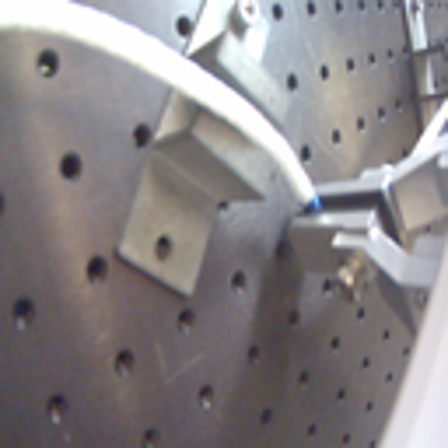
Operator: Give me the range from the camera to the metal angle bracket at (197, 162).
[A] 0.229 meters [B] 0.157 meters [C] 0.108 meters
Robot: C
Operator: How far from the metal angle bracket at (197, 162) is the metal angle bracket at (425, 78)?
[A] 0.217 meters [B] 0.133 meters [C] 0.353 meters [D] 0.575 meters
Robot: A
